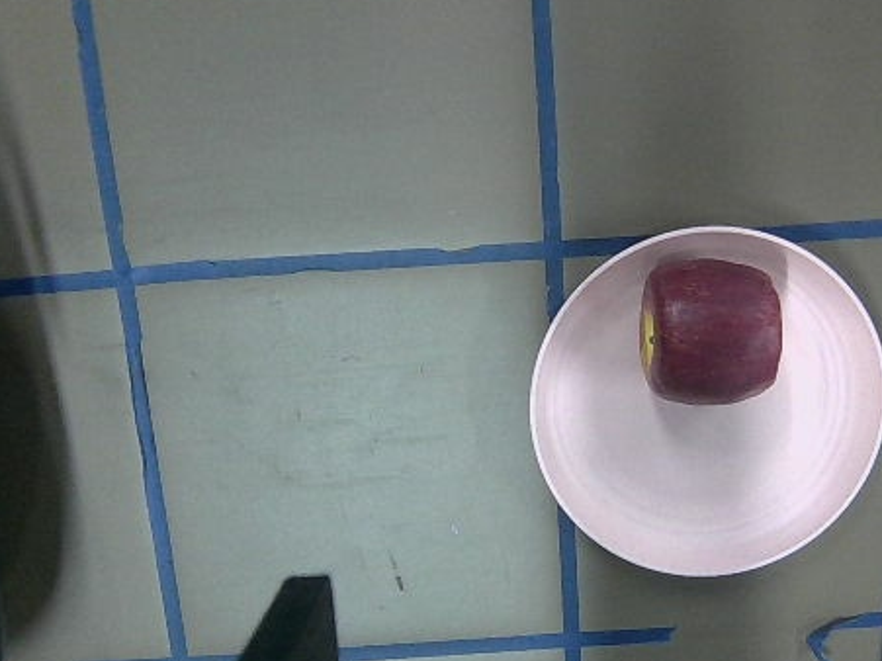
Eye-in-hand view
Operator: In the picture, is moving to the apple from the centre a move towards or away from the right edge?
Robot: towards
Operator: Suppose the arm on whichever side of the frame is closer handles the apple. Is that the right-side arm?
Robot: yes
